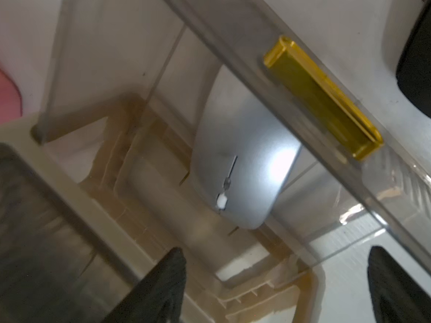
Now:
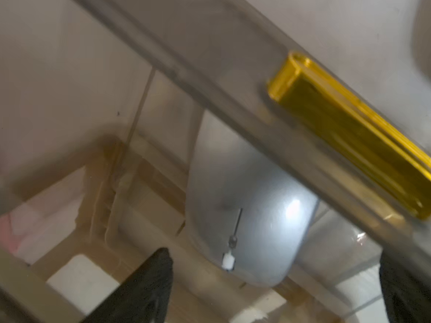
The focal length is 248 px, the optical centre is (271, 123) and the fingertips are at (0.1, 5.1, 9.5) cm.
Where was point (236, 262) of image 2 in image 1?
[228, 202]
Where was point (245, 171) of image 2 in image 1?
[242, 125]
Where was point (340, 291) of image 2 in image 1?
[310, 246]
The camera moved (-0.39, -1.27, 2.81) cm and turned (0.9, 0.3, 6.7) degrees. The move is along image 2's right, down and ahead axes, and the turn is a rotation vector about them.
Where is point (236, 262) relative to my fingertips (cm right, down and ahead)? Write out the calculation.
Match in image 1: (228, 202)
Lens distortion: small
Corrected for the turn = (228, 202) rotated by (-0.9, -0.3, -6.7) degrees = (236, 211)
Shift in y = 211 − 262 = -51 px
Pixels from centre = 211 − 123 = 88 px
Depth = (focal length × move down − pixels from centre × move ahead) ÷ shift = (248 × (-1.27) − 88 × 2.81) ÷ (-51) = (-314.96 − 247.28) ÷ (-51) = -562.24 ÷ (-51) = 11.0 cm
Right of the camera ≈ -1.6 cm
Down from the camera ≈ 5.8 cm
From the fingertips = (right, down, depth) − fingertips = (-1.6, 5.8, 11.0) − (0.1, 5.1, 9.5) = (-1.7, 0.7, 1.5) cm
Between the fingers? maybe
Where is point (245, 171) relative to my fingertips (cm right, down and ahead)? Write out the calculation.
Match in image 1: (242, 125)
Lens distortion: small, but non-square pixels can throw off triangulation
Estimated depth ≈ 10.7 cm
Right of the camera = (x − centre x) × depth ÷ focal length = (245 − 271) × 10.7 ÷ 248 = -1.1 cm
Down from the camera = (y − centre y) × depth ÷ focal length = (171 − 123) × 10.7 ÷ 248 = 2.1 cm
From the fingertips = (right, down, depth) − fingertips = (-1.1, 2.1, 10.7) − (0.1, 5.1, 9.5) = (-1.2, -3.0, 1.2) cm
Between the fingers? no
